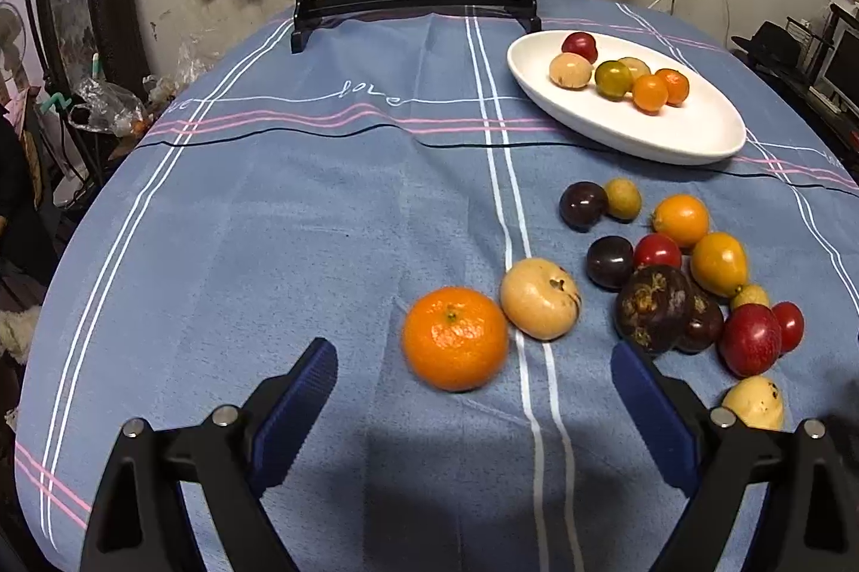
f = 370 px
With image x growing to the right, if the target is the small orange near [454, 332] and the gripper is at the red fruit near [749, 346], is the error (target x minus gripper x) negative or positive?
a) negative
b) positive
a
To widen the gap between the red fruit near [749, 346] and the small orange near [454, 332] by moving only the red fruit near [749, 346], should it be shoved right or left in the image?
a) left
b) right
b
